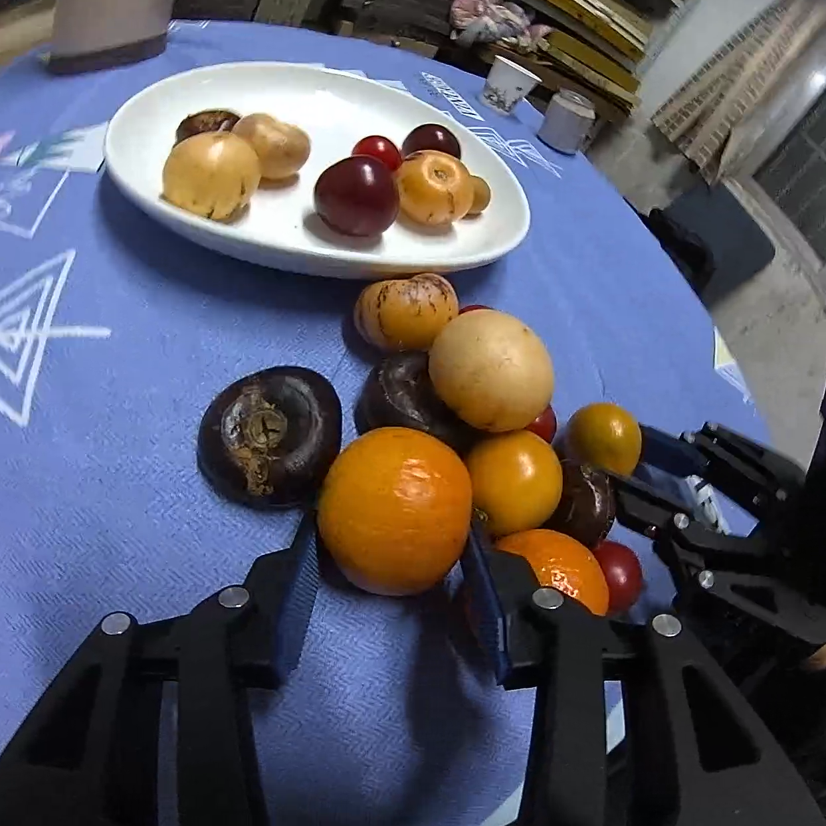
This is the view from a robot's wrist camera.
If the photo is rotated 180 degrees, on which side of the large orange at [393, 510] does the dark brown fruit at [269, 437] appear, left or right?
Right

If the image were rotated 180 degrees in its own plane, which side of the dark brown fruit at [269, 437] would the large orange at [393, 510] be on, left or right?
Left

